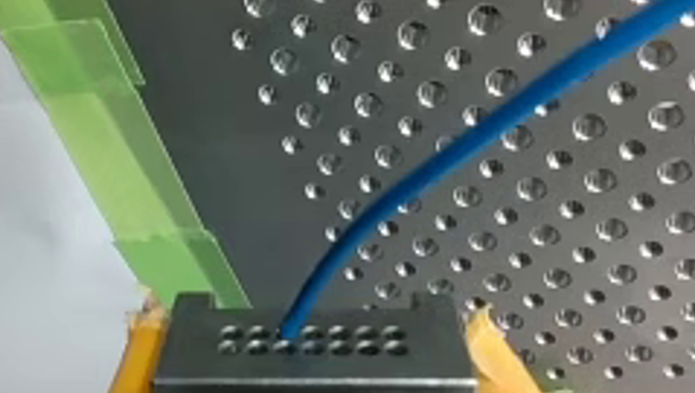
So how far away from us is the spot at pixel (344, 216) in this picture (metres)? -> 0.299 meters
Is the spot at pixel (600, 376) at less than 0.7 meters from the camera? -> yes
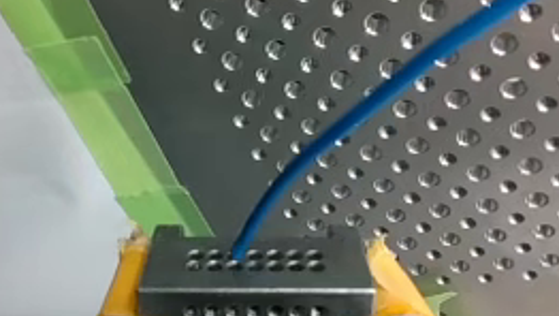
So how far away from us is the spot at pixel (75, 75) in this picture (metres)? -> 0.285 meters
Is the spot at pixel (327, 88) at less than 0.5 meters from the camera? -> yes
